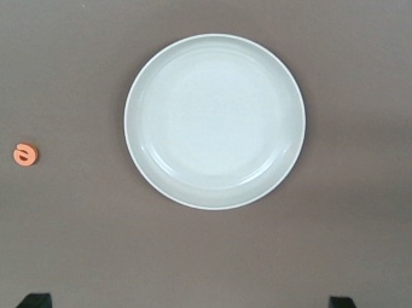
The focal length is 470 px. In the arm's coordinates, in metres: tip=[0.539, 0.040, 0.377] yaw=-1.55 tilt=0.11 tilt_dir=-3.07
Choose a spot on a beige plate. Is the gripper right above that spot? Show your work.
Beige plate: at (214, 120)
Going straight down, the gripper lands at: (210, 113)
Gap right in the picture ≈ 0.004 m
Gap up in the picture ≈ -0.007 m
Picture right, in the arm's axes = (cos(yaw), sin(yaw)) = (cos(-1.55), sin(-1.55)) = (0.021, -1.000)
Picture up, in the arm's axes = (-sin(yaw), cos(yaw)) = (1.000, 0.021)
Move = gap right × picture right + gap up × picture up = 0.004 × (0.021, -1.000) + (-0.007) × (1.000, 0.021) = (-0.007, -0.004) m
Goal = tip + move = (0.539, 0.040) + (-0.007, -0.004) = (0.532, 0.036) m
Length of the move = √((-0.007)² + (-0.004)²) = 0.008 m
Lined up (within 0.02 m)? 0.008 < 0.02, so yes
